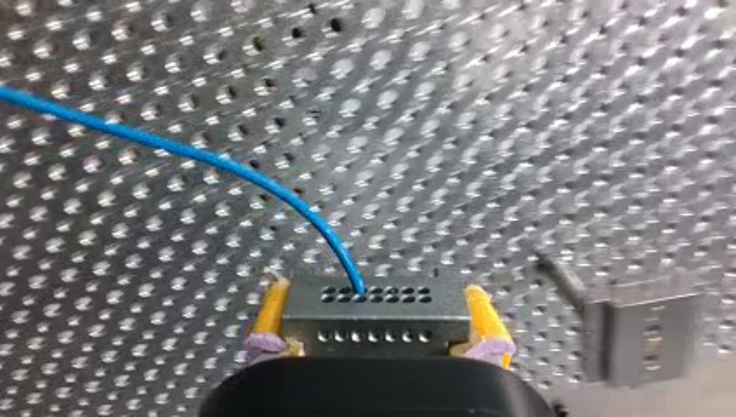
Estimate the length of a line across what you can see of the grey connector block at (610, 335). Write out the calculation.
Physical size ≈ 4.0 cm
Endpoints: (603, 379), (619, 285)
Size in pixels = √((619 − 603)² + (379 − 285)²) = 95 px
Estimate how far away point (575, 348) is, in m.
0.342
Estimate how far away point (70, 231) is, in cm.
29.7
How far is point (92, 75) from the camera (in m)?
0.264
